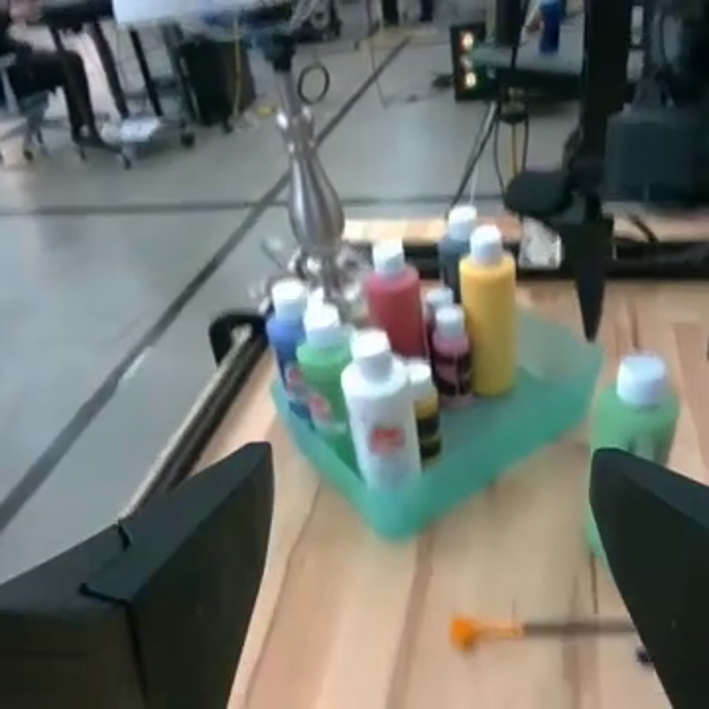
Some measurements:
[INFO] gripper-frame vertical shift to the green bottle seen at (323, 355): down: 106 millimeters
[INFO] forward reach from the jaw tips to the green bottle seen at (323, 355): 356 millimeters
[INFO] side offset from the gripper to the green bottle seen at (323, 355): left: 51 millimeters
